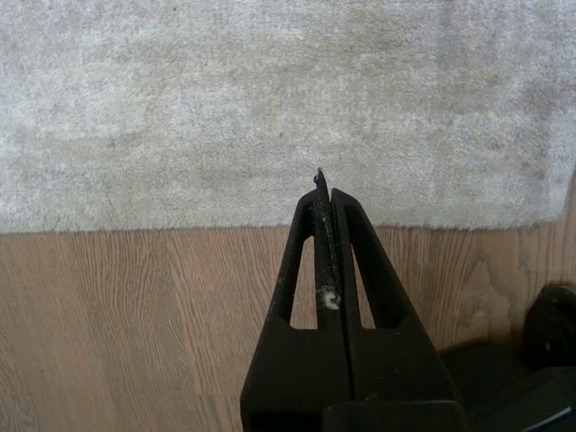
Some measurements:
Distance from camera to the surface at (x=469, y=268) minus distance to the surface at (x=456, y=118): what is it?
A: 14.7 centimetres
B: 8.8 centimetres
B
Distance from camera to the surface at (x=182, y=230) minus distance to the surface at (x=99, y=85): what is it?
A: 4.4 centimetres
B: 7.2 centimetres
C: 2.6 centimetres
B
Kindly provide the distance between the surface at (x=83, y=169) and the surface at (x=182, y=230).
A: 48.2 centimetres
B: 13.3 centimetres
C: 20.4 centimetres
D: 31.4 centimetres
B
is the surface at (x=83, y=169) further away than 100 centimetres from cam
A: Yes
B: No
B
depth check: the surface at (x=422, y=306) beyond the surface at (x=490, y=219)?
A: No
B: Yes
B
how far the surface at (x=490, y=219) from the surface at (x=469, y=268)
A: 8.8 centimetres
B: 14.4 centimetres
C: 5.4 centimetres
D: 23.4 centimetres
A
